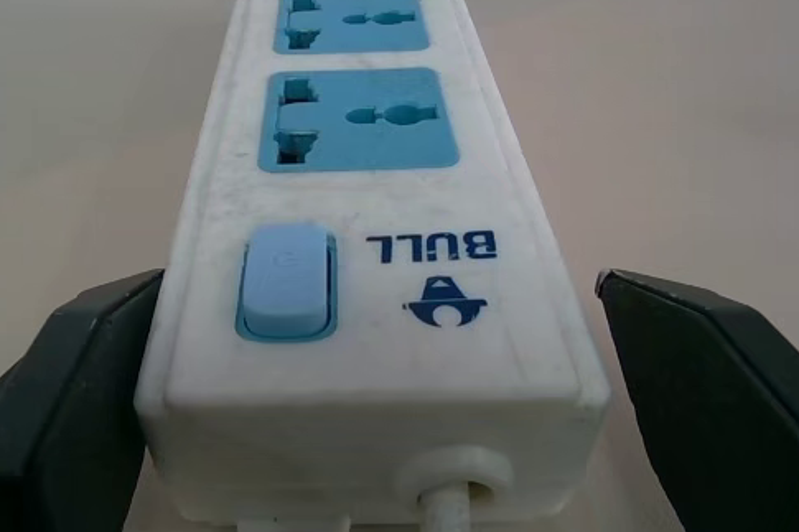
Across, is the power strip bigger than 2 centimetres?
Yes
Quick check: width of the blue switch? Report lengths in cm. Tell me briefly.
Around 1.1 centimetres, I'd say.
